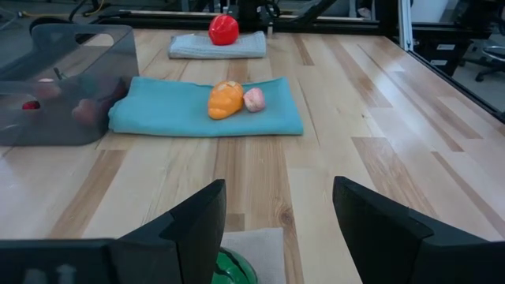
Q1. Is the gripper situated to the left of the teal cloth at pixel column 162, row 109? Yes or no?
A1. no

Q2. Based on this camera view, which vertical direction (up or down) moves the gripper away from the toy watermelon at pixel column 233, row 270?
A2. up

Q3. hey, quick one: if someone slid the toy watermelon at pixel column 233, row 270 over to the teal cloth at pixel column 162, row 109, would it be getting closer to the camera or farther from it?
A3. farther

